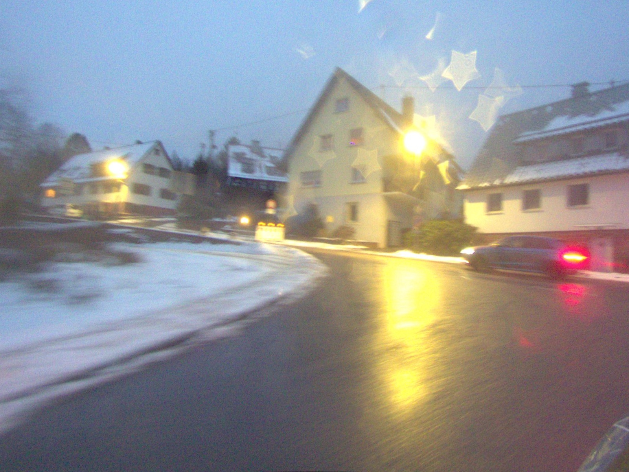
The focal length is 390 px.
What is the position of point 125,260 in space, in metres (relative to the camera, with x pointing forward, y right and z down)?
(9.21, -4.45, 0.55)

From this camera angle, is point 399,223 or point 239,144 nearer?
point 239,144

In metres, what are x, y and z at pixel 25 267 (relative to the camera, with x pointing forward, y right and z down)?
(6.83, -5.06, 0.53)

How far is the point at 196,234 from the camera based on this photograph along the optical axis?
21.7 meters

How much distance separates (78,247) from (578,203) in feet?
67.1

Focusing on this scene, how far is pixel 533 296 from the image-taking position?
8568 millimetres

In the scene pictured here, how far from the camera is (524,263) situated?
528 inches

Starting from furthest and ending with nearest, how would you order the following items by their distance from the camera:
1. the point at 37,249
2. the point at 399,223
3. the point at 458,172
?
the point at 458,172 → the point at 399,223 → the point at 37,249

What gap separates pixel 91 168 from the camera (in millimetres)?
53322

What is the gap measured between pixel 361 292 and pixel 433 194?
2525 centimetres

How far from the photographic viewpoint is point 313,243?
25.6 m

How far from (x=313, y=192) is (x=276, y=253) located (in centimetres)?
1715

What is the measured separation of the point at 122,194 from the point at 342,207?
32.0m

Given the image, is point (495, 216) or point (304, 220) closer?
point (495, 216)

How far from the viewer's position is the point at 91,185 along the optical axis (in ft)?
171

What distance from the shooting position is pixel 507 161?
72.1 ft

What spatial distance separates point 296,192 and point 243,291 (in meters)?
26.0

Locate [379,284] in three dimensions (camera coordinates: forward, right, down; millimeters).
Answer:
(9527, 1592, 1131)

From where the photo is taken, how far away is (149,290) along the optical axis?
713cm

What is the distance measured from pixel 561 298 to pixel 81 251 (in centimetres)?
1011

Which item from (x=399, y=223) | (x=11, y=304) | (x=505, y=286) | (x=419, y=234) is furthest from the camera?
(x=399, y=223)

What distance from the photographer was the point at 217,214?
49.2 metres

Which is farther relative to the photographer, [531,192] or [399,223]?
[399,223]
